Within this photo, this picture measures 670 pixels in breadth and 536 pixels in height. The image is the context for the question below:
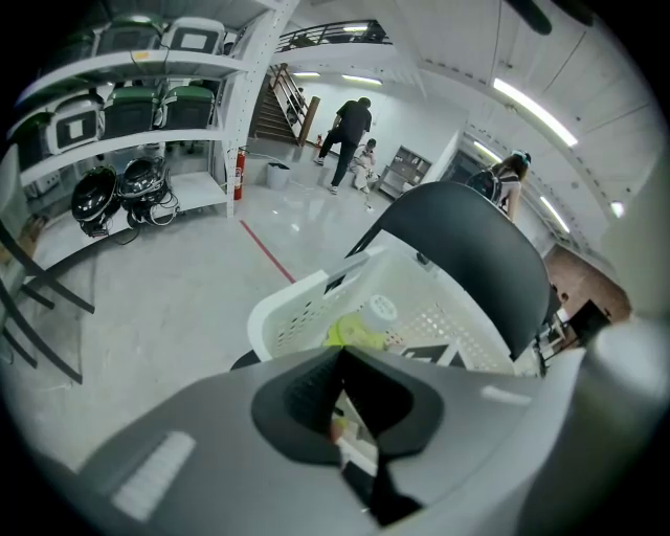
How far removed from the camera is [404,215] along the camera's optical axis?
300 millimetres

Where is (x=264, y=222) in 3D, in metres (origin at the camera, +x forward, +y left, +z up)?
(1.154, 0.601, 0.360)

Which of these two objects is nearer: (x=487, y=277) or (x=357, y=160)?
(x=487, y=277)

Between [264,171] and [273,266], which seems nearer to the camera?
[273,266]

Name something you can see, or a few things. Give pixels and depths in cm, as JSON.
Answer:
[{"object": "basket", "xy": [305, 305], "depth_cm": 14.5}, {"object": "bottle", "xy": [356, 334], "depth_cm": 13.9}]

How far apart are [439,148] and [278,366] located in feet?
14.253

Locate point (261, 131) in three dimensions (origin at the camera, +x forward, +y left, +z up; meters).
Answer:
(2.455, 1.637, 2.834)

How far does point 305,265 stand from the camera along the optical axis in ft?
3.350

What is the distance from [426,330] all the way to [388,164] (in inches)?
164.04

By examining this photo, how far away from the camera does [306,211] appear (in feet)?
5.025

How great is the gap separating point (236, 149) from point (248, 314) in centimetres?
97.4

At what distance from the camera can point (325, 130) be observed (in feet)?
12.541

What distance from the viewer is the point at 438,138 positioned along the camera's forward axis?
2565mm

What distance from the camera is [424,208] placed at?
11.23 inches

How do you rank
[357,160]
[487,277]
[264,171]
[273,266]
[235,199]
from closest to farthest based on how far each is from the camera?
[487,277] → [273,266] → [235,199] → [264,171] → [357,160]

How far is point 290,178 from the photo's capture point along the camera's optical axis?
6.011 feet

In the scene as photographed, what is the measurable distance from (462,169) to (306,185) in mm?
5624

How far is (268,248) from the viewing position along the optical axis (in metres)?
0.989
